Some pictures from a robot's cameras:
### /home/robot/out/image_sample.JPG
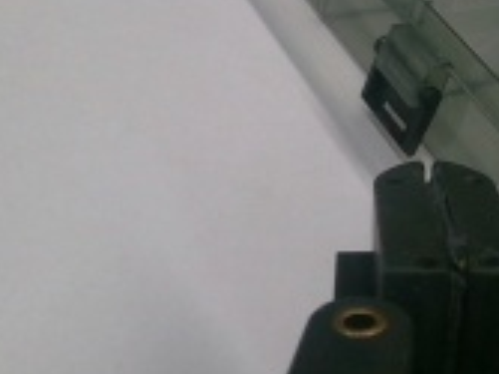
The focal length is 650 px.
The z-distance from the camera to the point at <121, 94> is 0.201 m.
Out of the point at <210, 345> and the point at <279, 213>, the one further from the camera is the point at <279, 213>.
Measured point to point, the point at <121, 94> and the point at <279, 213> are 0.062 m apart.
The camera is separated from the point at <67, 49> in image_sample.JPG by 0.212 m.
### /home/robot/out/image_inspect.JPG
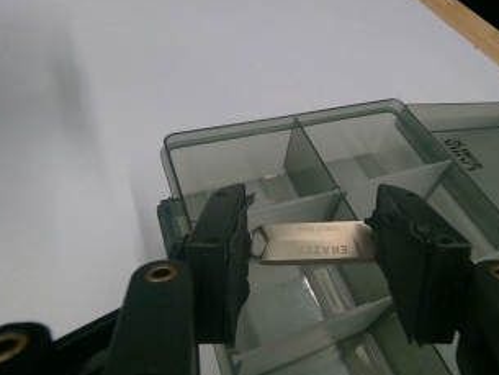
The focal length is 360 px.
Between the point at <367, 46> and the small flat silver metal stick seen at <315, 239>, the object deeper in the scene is the point at <367, 46>.
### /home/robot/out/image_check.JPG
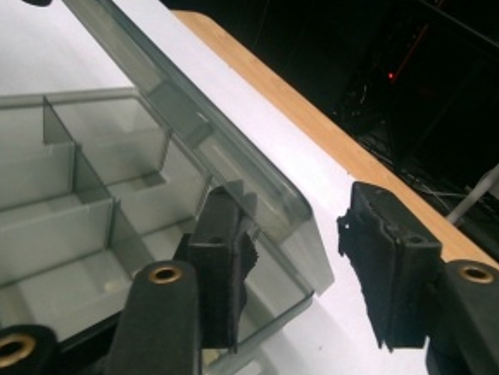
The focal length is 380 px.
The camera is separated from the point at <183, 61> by 0.430 m.
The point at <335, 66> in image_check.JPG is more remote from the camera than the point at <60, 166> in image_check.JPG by 1.211 m.
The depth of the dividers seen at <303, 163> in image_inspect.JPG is 0.177 m.
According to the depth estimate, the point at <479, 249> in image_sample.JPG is 0.079 m from the camera.
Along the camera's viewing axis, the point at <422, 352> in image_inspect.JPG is 0.113 m out.
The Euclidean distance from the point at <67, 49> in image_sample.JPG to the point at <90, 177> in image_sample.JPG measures 0.053 m.
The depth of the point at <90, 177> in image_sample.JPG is 0.180 m.
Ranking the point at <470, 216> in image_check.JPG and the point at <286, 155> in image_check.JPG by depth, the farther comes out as the point at <470, 216> in image_check.JPG.
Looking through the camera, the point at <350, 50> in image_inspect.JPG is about 0.300 m away.
